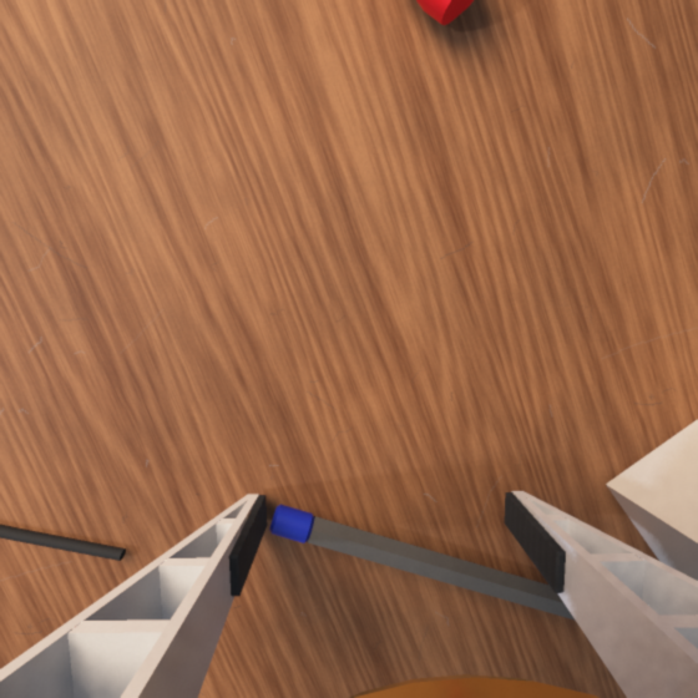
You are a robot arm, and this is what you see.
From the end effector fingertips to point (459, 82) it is 12.5 centimetres.
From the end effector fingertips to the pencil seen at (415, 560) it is 1.7 centimetres.
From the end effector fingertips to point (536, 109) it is 12.5 centimetres.
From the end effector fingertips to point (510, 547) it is 4.4 centimetres.
